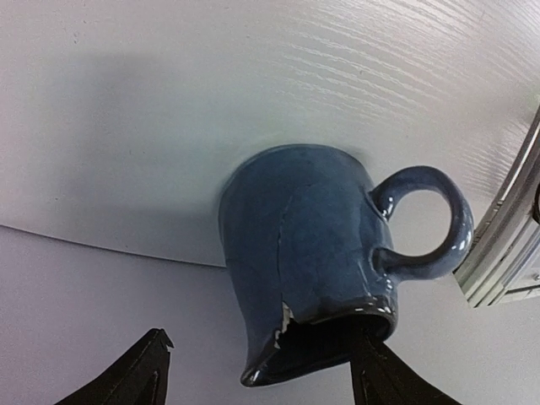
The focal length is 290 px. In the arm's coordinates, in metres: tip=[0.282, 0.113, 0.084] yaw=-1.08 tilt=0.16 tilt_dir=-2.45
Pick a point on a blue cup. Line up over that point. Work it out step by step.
Blue cup: at (315, 269)
Spot straight below the gripper: (260, 314)
Offset right in the image ≈ 0.020 m
Offset up in the image ≈ 0.019 m
Image right, in the arm's axes = (cos(yaw), sin(yaw)) = (cos(-1.08), sin(-1.08)) = (0.471, -0.882)
Image up, in the arm's axes = (-sin(yaw), cos(yaw)) = (0.882, 0.471)
Move = offset right × image right + offset up × image up = 0.020 × (0.471, -0.882) + 0.019 × (0.882, 0.471) = (0.026, -0.009) m
Target = tip + move = (0.282, 0.113) + (0.026, -0.009) = (0.308, 0.104) m
Length of the move = √(0.026² + (-0.009)²) = 0.028 m
Lined up before the move (within 0.02 m)? 0.028 ≥ 0.02, so no
